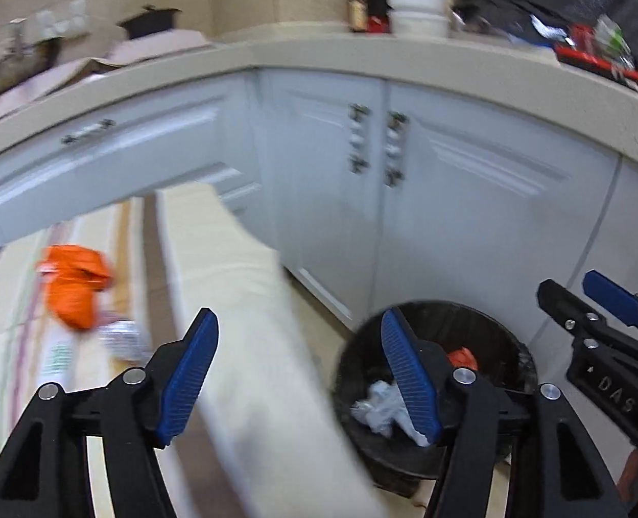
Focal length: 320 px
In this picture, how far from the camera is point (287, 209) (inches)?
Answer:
The camera is 33.1in from point (287, 209).
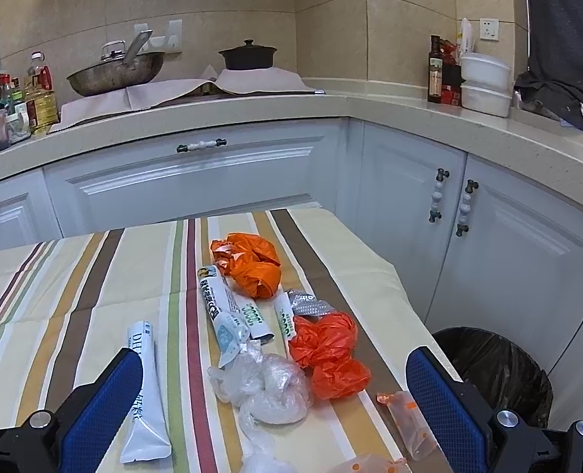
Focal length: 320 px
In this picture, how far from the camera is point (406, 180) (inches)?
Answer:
The camera is 28.2in from point (406, 180).
